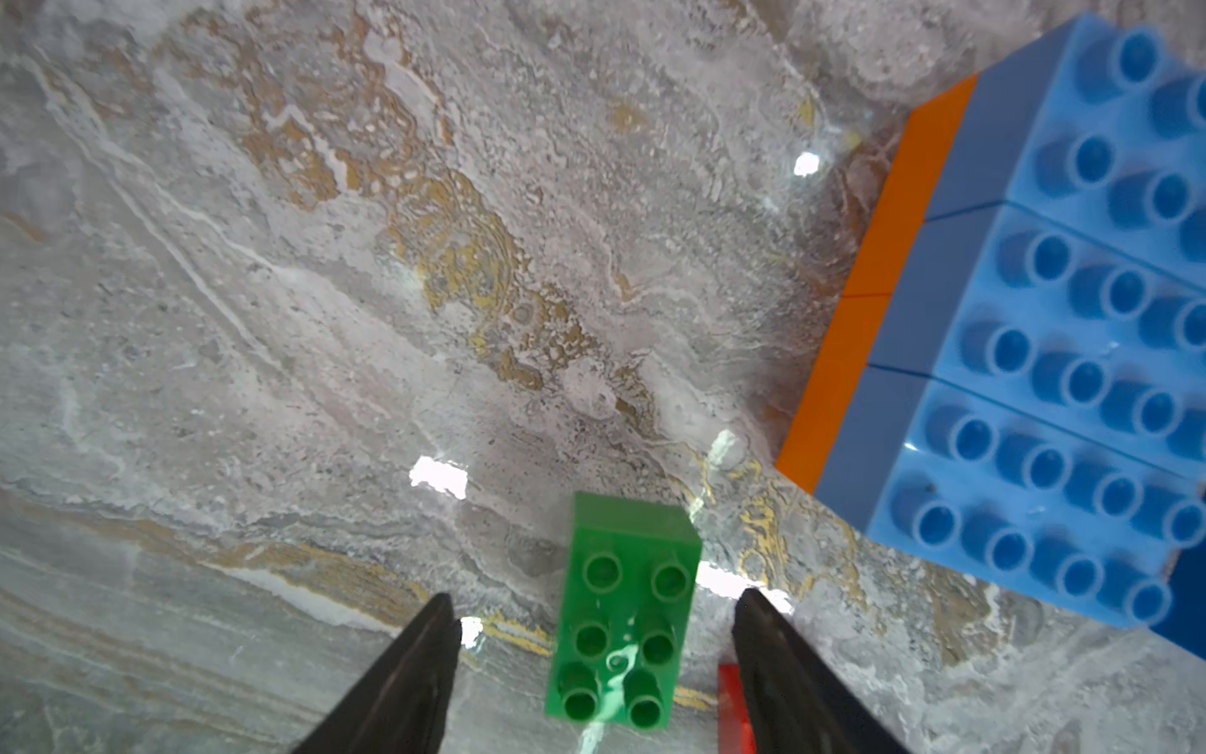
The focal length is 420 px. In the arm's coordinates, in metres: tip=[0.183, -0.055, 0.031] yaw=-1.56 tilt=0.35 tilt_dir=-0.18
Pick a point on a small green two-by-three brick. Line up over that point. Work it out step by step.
Small green two-by-three brick: at (627, 555)
Spot straight below the gripper: (597, 593)
Offset right in the picture ≈ 0.007 m
Offset up in the picture ≈ 0.009 m
Picture right, in the arm's axes = (cos(yaw), sin(yaw)) = (cos(-1.56), sin(-1.56)) = (0.011, -1.000)
Picture up, in the arm's axes = (-sin(yaw), cos(yaw)) = (1.000, 0.011)
Move = offset right × picture right + offset up × picture up = 0.007 × (0.011, -1.000) + 0.009 × (1.000, 0.011) = (0.009, -0.007) m
Goal = tip + move = (0.183, -0.055) + (0.009, -0.007) = (0.192, -0.062) m
Length of the move = √(0.009² + (-0.007)²) = 0.011 m
Already lined up (within 0.02 m)? 0.011 < 0.02, so yes
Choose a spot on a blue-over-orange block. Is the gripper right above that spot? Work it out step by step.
Blue-over-orange block: at (1044, 313)
Spot straight below the gripper: (597, 593)
Offset right in the picture ≈ 0.082 m
Offset up in the picture ≈ 0.062 m
Picture right, in the arm's axes = (cos(yaw), sin(yaw)) = (cos(-1.56), sin(-1.56)) = (0.011, -1.000)
Picture up, in the arm's axes = (-sin(yaw), cos(yaw)) = (1.000, 0.011)
Move = offset right × picture right + offset up × picture up = 0.082 × (0.011, -1.000) + 0.062 × (1.000, 0.011) = (0.063, -0.081) m
Goal = tip + move = (0.183, -0.055) + (0.063, -0.081) = (0.246, -0.136) m
Length of the move = √(0.063² + (-0.081)²) = 0.103 m
Lined up (within 0.02 m)? 0.103 ≥ 0.02, so no
